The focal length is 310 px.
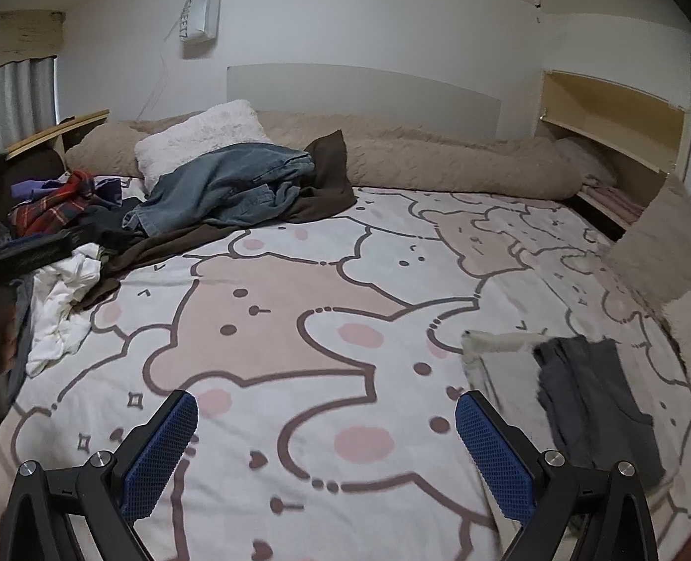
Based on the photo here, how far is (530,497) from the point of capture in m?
0.053

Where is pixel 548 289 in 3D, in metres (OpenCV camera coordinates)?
(0.426, 0.009, 0.539)

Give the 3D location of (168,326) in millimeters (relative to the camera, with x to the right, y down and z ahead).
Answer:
(-260, 65, 391)

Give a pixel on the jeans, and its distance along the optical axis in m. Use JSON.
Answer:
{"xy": [226, 188], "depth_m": 0.632}

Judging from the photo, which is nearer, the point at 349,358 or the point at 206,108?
the point at 349,358

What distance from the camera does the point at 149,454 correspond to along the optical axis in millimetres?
64

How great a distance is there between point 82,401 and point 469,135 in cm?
145.7

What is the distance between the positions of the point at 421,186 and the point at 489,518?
0.890m

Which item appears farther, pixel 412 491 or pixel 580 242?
pixel 580 242

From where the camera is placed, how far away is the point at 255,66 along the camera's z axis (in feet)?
2.952

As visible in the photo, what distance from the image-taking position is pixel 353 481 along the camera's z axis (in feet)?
0.800

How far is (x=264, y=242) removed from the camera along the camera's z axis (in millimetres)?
597

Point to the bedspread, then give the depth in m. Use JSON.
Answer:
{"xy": [276, 311], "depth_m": 0.438}

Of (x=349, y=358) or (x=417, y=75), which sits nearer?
(x=349, y=358)

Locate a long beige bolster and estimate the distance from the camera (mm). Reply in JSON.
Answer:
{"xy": [449, 157], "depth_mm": 921}

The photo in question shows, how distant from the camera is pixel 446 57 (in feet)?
3.103

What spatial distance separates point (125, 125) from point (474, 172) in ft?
4.024

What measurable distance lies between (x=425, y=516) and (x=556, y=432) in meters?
0.150

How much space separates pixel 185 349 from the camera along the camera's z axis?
1.181 feet

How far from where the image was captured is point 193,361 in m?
0.347
